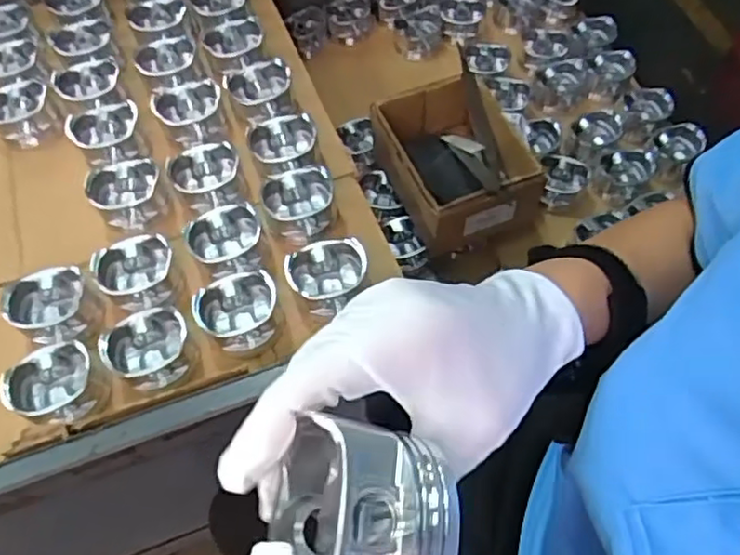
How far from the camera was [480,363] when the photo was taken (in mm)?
265

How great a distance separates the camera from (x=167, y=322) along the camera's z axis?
62.2 cm

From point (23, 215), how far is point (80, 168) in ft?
0.258

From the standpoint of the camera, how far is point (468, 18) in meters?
1.047

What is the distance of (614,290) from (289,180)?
0.414 m

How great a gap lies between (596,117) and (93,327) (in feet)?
2.328

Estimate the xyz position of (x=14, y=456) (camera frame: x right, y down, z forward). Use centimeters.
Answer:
(-25.8, 13.0, 47.7)

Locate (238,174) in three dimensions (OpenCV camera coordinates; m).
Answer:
(-0.142, -0.112, 0.712)

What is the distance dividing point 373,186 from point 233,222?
0.289 m

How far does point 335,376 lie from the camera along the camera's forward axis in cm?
24.6

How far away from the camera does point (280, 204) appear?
2.252 feet

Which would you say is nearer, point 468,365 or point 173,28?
point 468,365

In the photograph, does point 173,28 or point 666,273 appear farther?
point 173,28

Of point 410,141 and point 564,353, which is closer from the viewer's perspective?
point 564,353

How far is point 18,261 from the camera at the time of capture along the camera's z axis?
2.329 ft

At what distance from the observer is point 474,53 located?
3.323 ft

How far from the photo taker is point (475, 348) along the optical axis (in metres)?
0.264

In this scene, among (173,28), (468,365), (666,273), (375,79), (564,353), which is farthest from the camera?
(375,79)

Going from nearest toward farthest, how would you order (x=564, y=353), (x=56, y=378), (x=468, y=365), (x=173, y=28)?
(x=468, y=365) → (x=564, y=353) → (x=56, y=378) → (x=173, y=28)

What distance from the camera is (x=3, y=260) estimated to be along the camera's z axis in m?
0.710

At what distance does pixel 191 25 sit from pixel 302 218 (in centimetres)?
35.2

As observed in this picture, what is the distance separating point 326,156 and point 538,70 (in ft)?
1.394

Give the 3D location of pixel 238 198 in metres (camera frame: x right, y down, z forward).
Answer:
(-0.139, -0.084, 0.696)
